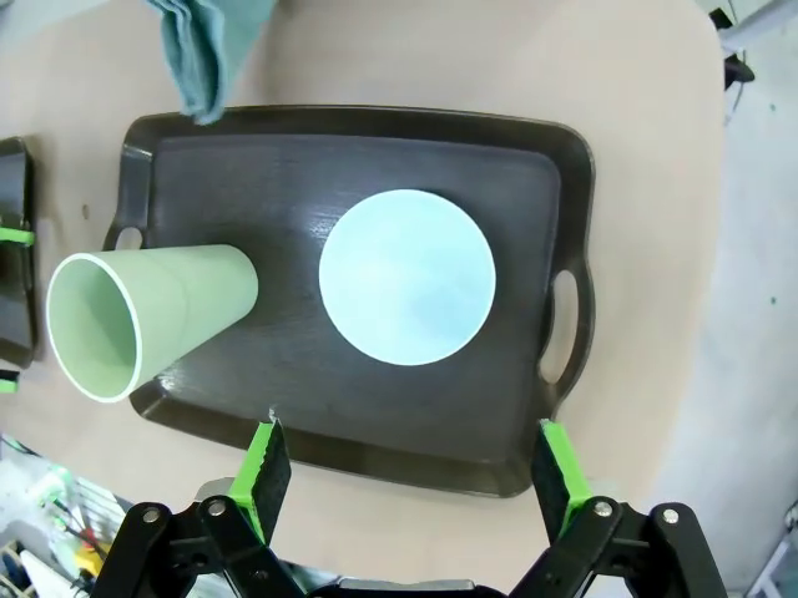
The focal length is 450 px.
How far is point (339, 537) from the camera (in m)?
0.415
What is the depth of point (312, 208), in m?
0.341
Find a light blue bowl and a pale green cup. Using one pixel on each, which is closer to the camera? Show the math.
Light blue bowl: at (405, 268), depth ≈ 28.8 cm
Pale green cup: at (187, 289), depth ≈ 25.4 cm
Compare the depths: 25.4 < 28.8
Answer: pale green cup
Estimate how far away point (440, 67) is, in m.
0.306
